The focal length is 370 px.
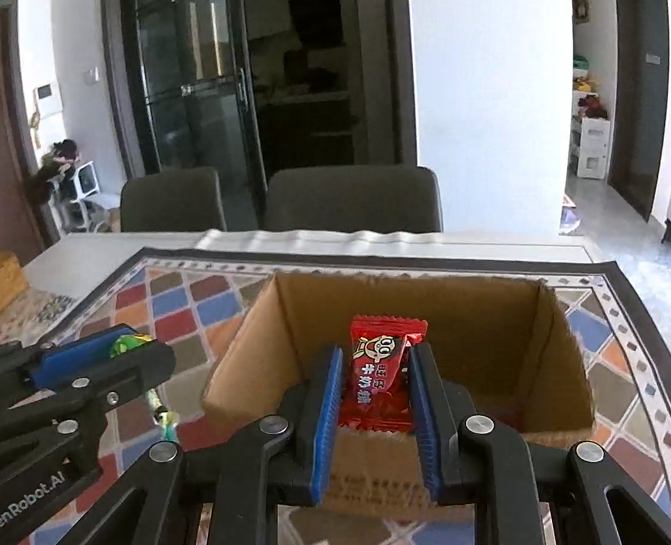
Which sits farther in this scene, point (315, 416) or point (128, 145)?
point (128, 145)

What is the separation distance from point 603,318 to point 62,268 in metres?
1.146

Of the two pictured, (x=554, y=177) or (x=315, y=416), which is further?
(x=554, y=177)

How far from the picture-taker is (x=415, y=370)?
0.104 metres

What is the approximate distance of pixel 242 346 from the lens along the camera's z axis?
10.32 inches

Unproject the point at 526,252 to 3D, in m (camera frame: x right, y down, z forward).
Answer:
(0.331, -0.033, 0.585)

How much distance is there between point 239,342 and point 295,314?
0.290ft

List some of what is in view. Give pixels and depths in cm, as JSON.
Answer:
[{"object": "red candy packet", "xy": [380, 373], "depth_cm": 11.4}]

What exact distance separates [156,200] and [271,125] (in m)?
2.785

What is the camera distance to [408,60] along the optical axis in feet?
3.789

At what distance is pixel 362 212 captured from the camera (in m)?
0.739

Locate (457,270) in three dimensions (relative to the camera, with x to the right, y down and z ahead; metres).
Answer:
(0.193, -0.002, 0.566)

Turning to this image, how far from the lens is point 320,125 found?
330.5 cm

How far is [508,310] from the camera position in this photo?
11.14 inches

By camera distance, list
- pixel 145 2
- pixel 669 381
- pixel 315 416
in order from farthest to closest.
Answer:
pixel 145 2 > pixel 669 381 > pixel 315 416

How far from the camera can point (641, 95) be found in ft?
6.628

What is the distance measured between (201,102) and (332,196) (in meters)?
1.266

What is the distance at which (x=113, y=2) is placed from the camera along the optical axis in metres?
1.320
